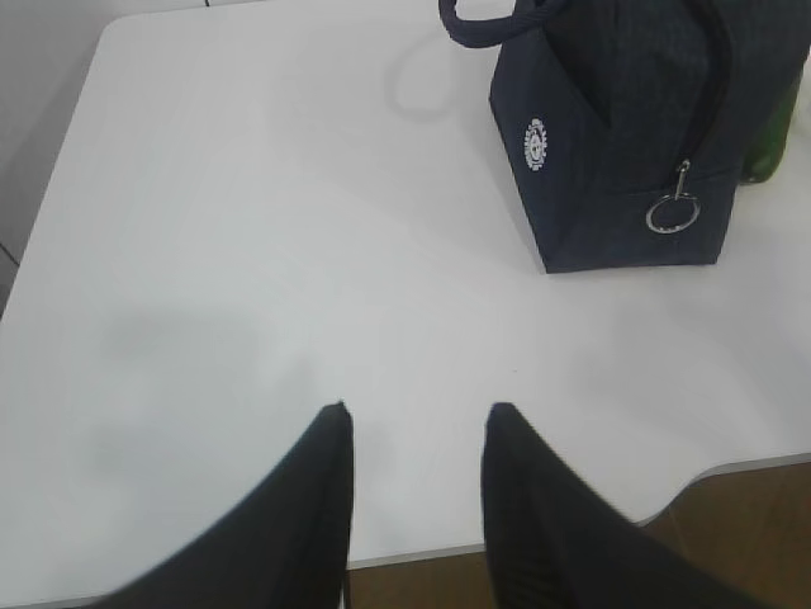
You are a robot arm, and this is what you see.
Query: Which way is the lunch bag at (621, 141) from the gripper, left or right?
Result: right
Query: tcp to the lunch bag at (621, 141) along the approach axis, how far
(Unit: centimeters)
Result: 26.2 cm
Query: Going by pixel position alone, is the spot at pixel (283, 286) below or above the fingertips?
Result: above
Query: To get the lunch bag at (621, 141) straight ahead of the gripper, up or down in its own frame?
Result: up
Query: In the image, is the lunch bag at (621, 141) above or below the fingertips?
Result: above
